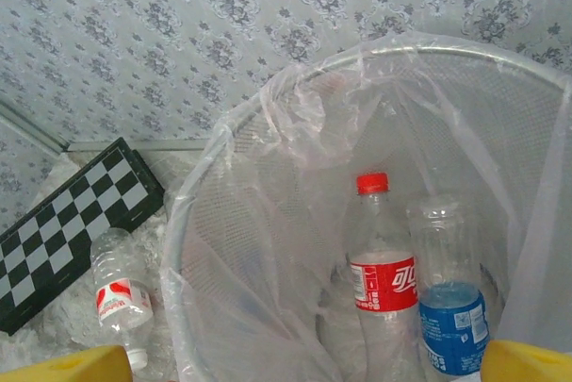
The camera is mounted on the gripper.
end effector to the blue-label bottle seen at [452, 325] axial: 19.0 centimetres.
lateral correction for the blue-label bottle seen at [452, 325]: Right.
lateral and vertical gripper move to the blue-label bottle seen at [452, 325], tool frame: Right by 13.6 centimetres; down by 15.5 centimetres.
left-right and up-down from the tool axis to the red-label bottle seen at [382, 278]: Right by 7.4 centimetres; down by 12.3 centimetres.
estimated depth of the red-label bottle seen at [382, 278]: 34.4 centimetres.
